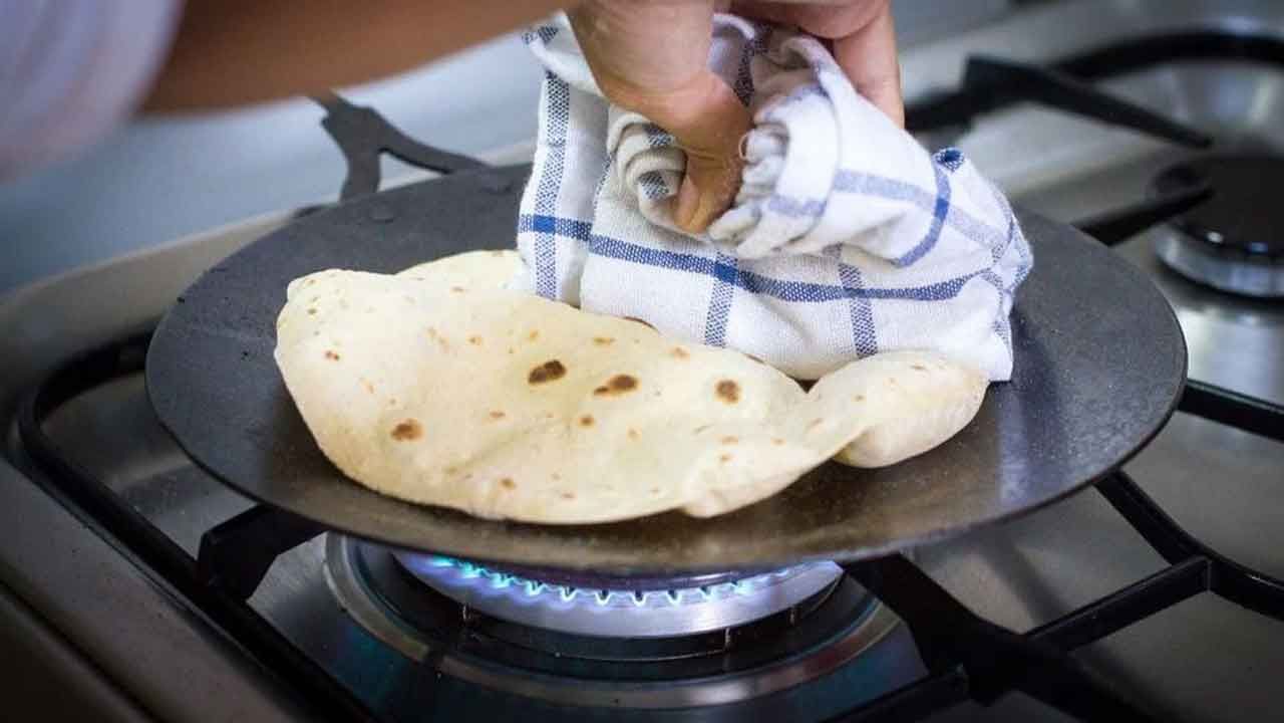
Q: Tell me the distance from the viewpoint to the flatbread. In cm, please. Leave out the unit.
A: 59.4
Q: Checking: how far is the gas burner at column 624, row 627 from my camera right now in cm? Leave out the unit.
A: 58.7
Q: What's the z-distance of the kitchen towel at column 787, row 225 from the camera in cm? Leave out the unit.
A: 56.6
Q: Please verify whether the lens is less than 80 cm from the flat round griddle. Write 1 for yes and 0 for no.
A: 1
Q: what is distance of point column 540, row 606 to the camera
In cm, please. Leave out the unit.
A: 59.0
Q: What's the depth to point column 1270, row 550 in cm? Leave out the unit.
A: 64.2
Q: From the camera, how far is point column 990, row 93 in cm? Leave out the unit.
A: 87.8
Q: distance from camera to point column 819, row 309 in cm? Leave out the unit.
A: 60.9
